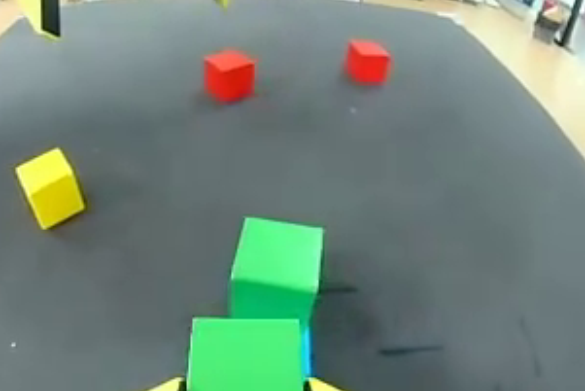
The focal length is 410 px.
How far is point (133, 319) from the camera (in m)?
0.190
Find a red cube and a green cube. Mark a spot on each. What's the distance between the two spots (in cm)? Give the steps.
Red cube: pixel (228, 69), depth ≈ 29.6 cm
Green cube: pixel (275, 279), depth ≈ 13.9 cm
Difference across the image ≈ 14.5 cm
Depth difference = 29.6 − 13.9 = 15.7 cm
Distance = √(difference across the image² + depth difference²) = √(14.5² + 15.7²) = 21.4 cm
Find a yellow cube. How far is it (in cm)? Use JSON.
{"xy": [49, 181], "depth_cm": 20.7}
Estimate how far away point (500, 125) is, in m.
0.331
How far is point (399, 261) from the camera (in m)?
0.221
